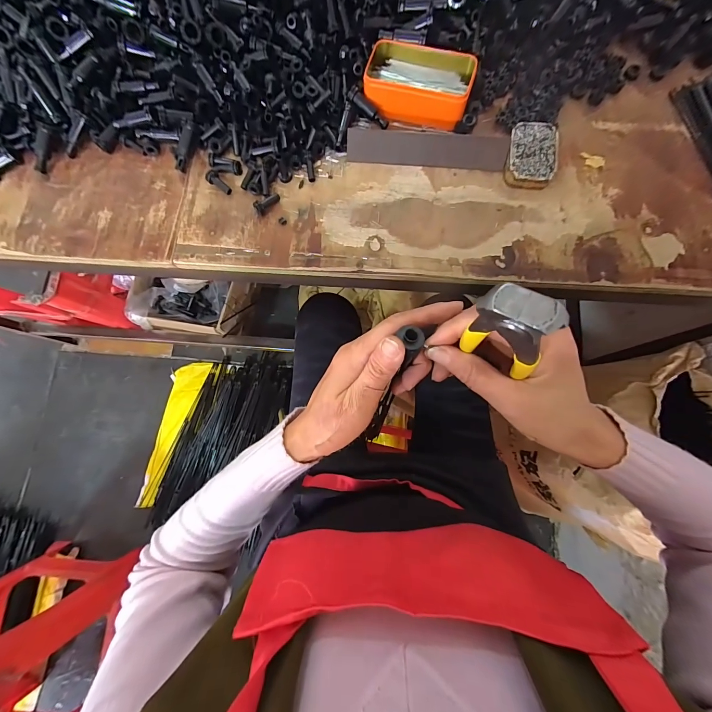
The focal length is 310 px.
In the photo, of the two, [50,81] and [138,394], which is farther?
[138,394]

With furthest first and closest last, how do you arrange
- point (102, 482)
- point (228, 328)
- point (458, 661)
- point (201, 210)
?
point (102, 482) > point (228, 328) > point (201, 210) > point (458, 661)

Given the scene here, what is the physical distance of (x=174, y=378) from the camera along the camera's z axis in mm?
1125

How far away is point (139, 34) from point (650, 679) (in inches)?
29.74

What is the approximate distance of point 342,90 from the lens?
1.493ft

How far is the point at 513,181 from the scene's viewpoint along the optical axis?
0.415 metres

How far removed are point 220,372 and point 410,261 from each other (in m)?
0.925

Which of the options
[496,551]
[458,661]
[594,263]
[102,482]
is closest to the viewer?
[458,661]

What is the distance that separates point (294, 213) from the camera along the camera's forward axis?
43.6 cm

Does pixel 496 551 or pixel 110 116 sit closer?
pixel 496 551

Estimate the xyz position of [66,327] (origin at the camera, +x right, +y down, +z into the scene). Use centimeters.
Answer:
(-94.4, -9.3, 102.7)

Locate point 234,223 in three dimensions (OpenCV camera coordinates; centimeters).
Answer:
(-17.0, -18.6, 43.9)

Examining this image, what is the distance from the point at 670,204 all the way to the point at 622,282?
0.124 m

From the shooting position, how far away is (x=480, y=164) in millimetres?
437

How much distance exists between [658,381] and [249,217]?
0.723 metres

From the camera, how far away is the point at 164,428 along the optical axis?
3.599 feet

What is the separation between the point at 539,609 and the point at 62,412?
4.830ft

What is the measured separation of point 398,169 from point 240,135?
0.230 metres

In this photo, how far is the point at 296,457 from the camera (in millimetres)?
250

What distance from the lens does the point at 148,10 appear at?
1.347ft

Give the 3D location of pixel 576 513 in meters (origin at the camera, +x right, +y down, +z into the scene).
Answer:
(0.402, 0.288, 0.574)

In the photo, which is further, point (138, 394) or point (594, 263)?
point (138, 394)

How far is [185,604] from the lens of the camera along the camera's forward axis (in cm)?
26.8
